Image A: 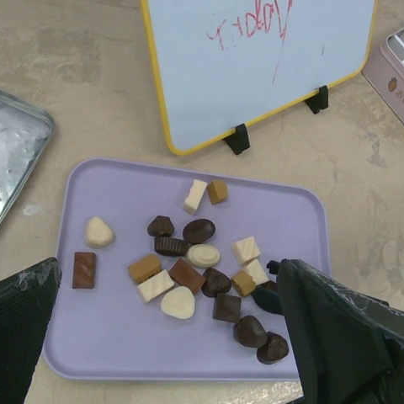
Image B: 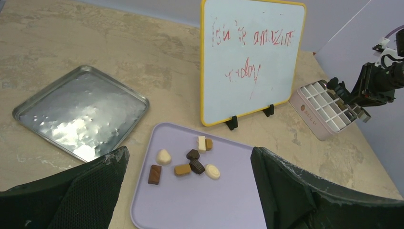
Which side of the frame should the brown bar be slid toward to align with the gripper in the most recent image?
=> right
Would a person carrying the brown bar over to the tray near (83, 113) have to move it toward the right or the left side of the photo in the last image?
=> left
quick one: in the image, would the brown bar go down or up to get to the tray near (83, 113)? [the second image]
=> up
